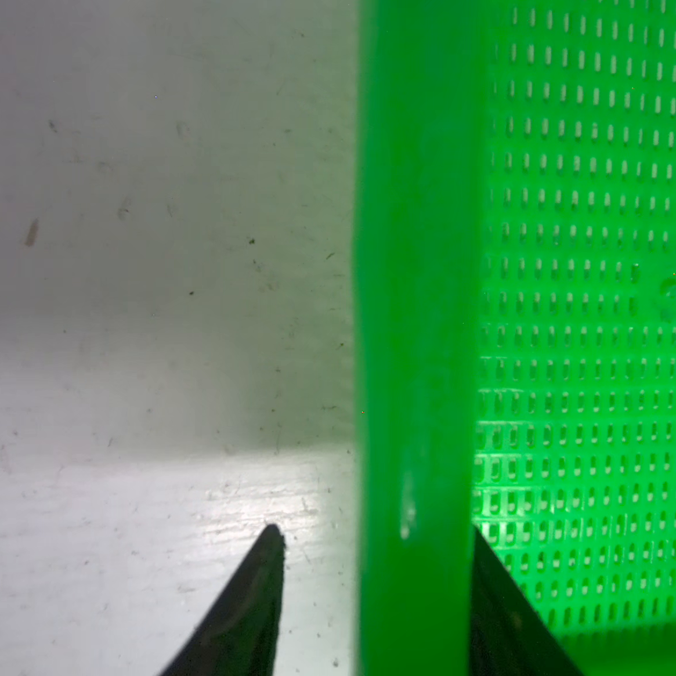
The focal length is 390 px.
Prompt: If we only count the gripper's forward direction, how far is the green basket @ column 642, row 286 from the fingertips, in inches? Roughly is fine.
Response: 3 in

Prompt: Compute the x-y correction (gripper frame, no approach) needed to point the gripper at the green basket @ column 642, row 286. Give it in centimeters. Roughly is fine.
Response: 11 cm to the right, 3 cm up

